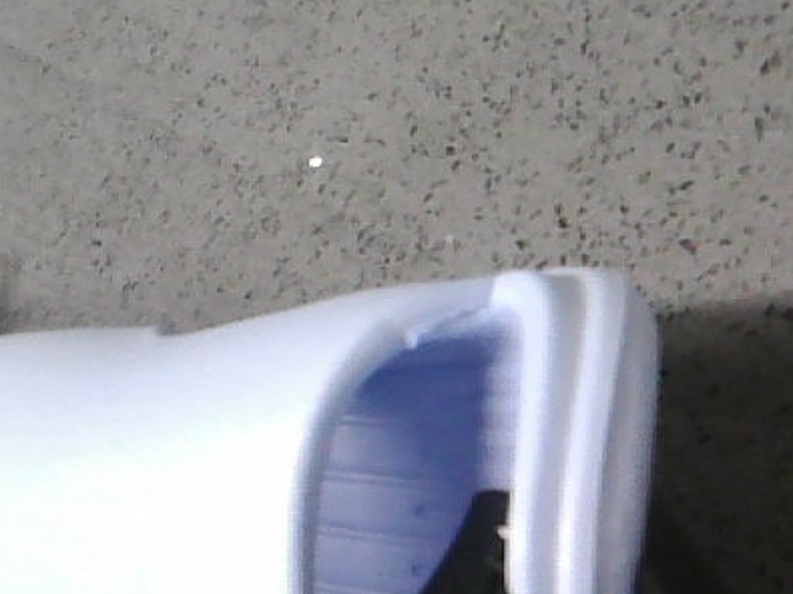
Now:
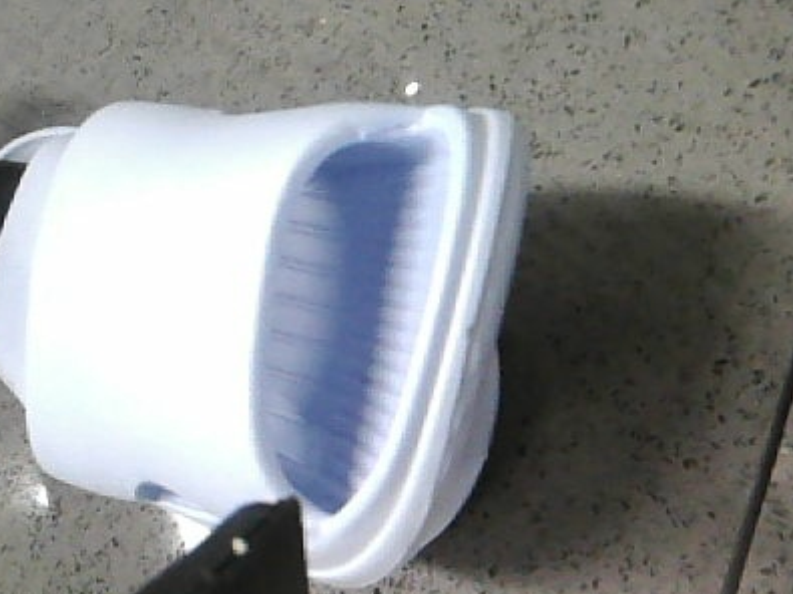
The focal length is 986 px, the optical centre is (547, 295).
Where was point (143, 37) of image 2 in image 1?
[101, 215]
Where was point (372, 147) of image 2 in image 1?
moved
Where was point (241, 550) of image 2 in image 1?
on the gripper
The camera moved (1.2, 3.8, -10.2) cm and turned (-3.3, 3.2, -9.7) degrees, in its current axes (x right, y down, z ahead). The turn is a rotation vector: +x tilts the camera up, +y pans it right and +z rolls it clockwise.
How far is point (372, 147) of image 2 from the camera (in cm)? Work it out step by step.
In image 1: it moved, so can't triangulate
Estimated depth ≈ 19.2 cm
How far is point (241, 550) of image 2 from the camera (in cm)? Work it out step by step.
In image 1: it moves with the camera, so can't triangulate
Estimated depth ≈ 9.8 cm
